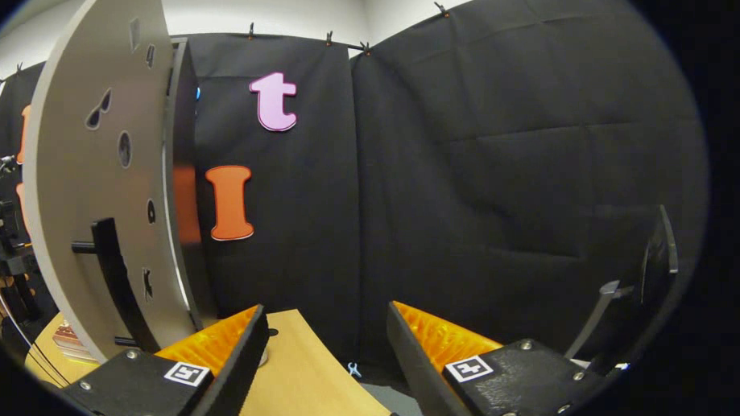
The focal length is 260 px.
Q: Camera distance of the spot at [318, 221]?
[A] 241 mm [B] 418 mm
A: [B]
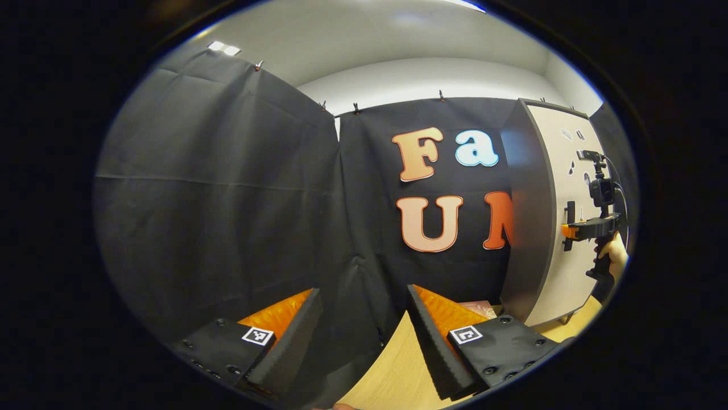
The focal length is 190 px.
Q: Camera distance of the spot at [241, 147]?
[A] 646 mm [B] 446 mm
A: [B]
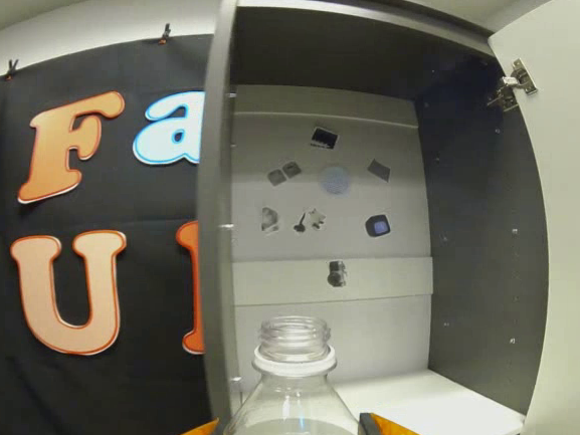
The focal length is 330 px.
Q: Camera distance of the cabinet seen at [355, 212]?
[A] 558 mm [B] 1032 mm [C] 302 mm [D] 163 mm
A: [A]
